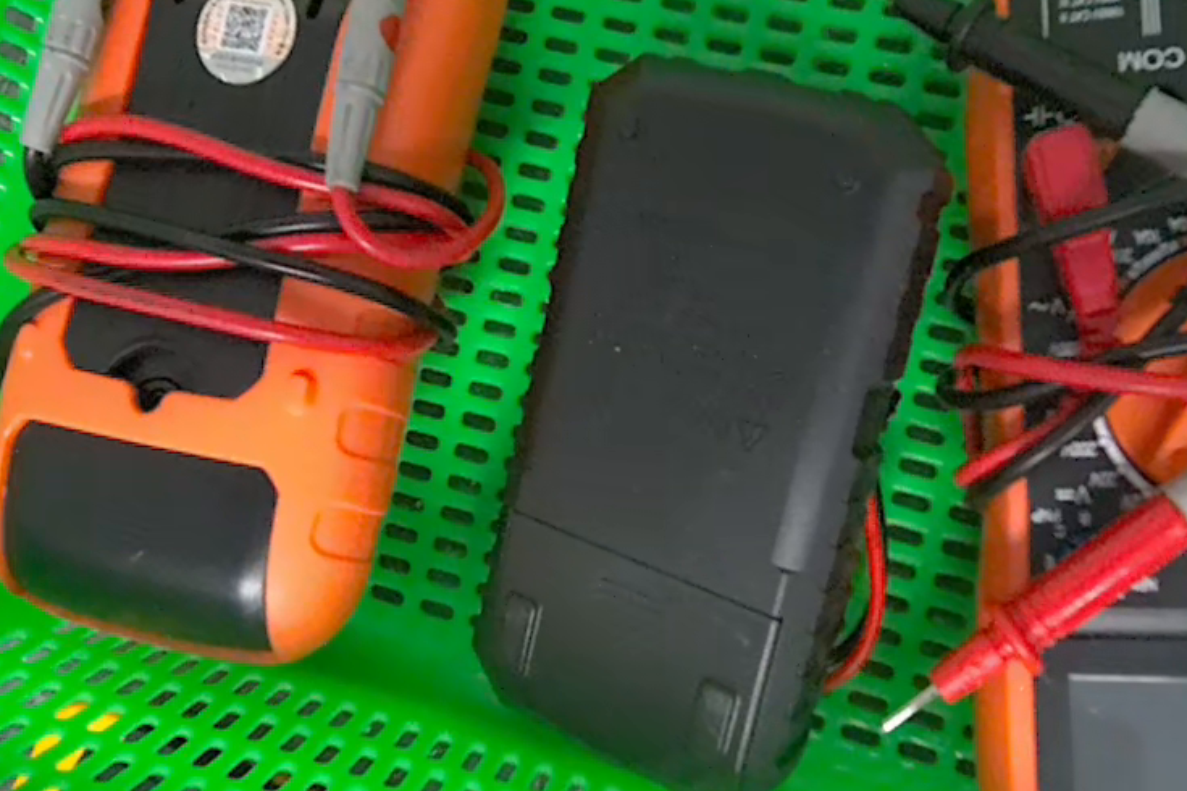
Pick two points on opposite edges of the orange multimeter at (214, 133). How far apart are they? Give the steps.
Actual size ≈ 7.0 cm
Edge pixels: (79, 111), (463, 175)
Apparent size = √((463 − 79)² + (175 − 111)²) = 389 px
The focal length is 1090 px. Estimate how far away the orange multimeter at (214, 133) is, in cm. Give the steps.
Depth = focal length × actual size ÷ apparent size = 1090 × 7.0 ÷ 389 = 19.6 cm
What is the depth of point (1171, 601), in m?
0.175
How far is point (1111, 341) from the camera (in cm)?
17.8
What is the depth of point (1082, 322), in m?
0.179
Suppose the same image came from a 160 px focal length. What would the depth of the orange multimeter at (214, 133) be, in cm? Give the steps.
Depth = focal length × actual size ÷ apparent size = 160 × 7.0 ÷ 389 = 2.9 cm
